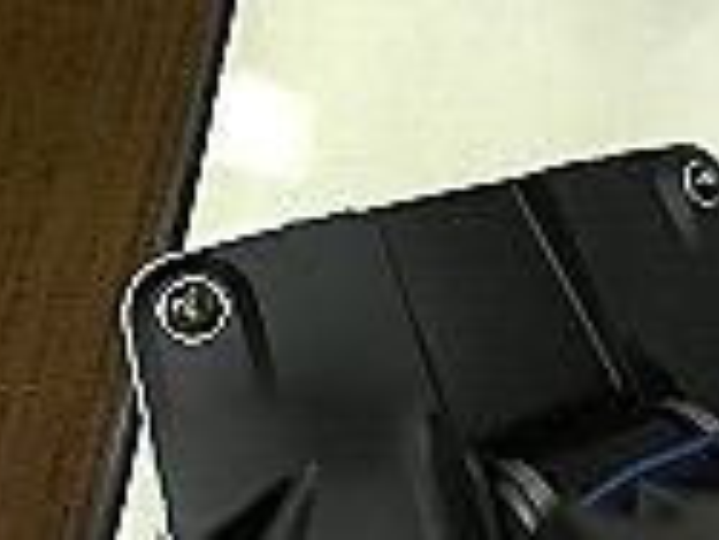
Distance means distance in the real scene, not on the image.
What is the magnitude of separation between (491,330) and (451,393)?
0.229ft

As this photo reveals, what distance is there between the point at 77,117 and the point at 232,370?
0.546m

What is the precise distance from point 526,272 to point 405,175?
0.375 metres

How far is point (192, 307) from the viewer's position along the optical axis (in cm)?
40.2

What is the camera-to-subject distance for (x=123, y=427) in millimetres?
678

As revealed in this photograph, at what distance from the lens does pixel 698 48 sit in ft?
3.209

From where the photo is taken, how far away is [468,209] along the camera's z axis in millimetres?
515

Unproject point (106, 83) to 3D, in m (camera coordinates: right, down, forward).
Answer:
(-0.360, -0.267, 0.768)

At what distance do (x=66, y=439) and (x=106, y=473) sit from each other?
2.57 inches

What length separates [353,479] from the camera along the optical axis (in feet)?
1.260

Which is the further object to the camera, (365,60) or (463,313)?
(365,60)

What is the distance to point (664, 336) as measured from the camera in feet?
1.550

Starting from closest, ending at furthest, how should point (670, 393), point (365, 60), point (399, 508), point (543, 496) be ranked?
point (543, 496) < point (399, 508) < point (670, 393) < point (365, 60)

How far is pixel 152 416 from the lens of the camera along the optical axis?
14.70 inches

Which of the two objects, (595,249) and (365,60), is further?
(365,60)

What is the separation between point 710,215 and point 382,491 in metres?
0.433

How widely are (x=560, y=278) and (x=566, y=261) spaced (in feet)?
0.060

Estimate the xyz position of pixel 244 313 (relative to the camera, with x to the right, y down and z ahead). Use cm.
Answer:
(-8.9, 3.4, 41.1)

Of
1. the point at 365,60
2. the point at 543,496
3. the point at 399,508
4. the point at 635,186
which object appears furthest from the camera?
the point at 365,60

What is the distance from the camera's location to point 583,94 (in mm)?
921

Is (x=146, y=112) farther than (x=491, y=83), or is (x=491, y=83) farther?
(x=491, y=83)

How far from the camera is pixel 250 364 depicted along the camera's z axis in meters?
0.399

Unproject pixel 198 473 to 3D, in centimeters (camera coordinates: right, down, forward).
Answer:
(-11.2, 14.3, 37.1)
